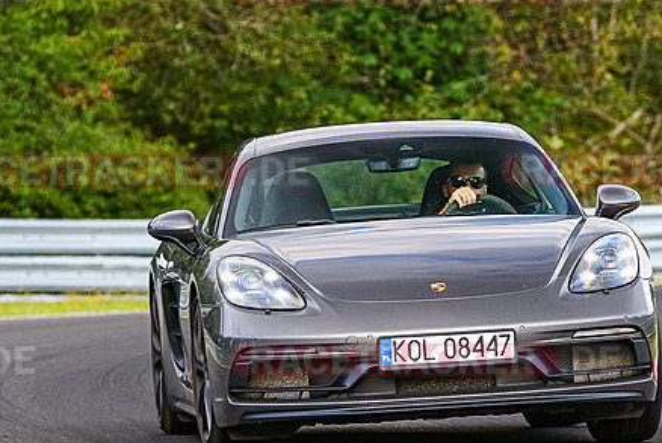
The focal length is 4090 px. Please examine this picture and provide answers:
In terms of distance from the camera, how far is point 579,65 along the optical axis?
66292 millimetres

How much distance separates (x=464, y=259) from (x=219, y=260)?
1.27 metres

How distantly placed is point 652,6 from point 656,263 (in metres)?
16.4

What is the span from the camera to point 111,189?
193ft

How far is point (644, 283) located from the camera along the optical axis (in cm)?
1707

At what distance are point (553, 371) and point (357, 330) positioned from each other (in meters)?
0.82

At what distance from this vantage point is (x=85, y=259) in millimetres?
47735

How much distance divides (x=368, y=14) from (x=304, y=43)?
6.13 feet

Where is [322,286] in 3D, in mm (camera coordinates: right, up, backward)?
(-34, -265, -16662)

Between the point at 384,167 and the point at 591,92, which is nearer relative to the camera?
the point at 384,167

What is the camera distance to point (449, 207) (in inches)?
753

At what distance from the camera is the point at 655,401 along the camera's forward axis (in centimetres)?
1715

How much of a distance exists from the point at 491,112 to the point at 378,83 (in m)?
3.42

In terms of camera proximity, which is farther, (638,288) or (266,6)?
(266,6)

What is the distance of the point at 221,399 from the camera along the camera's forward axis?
16908 mm

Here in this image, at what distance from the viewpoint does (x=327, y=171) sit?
20.6m

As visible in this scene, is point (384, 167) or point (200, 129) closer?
point (384, 167)

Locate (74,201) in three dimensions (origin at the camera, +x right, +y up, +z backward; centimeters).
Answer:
(-362, 28, -5788)

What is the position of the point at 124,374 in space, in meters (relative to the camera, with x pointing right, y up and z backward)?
(-1.39, -1.03, -27.70)

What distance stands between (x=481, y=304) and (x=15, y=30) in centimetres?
4327

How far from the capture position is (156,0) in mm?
64441
